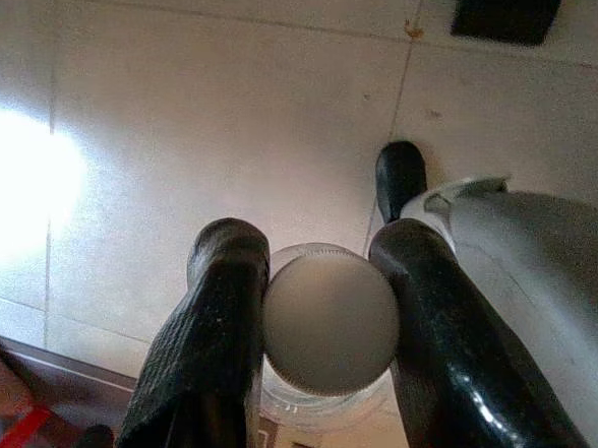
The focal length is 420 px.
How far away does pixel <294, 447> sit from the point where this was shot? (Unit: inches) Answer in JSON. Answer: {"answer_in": 30.2}
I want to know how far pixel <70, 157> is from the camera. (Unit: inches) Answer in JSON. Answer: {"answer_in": 30.1}
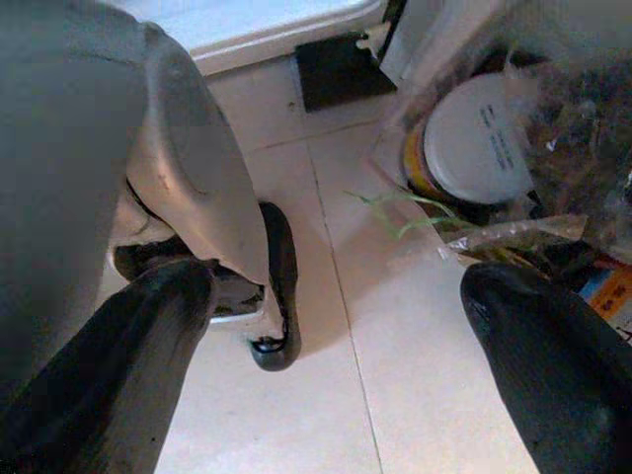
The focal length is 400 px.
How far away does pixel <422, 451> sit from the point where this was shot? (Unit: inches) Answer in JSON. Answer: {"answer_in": 20.9}
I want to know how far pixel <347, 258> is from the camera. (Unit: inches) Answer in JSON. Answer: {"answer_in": 21.4}
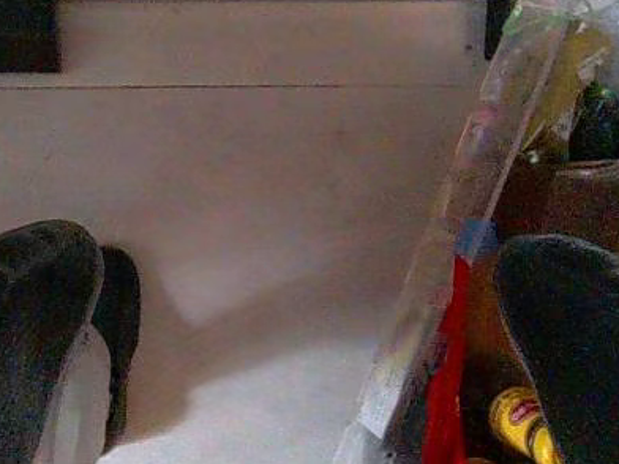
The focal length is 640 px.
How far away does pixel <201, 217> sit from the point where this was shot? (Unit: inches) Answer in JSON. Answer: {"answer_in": 24.6}
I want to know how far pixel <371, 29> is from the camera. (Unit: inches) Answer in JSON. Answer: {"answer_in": 25.1}
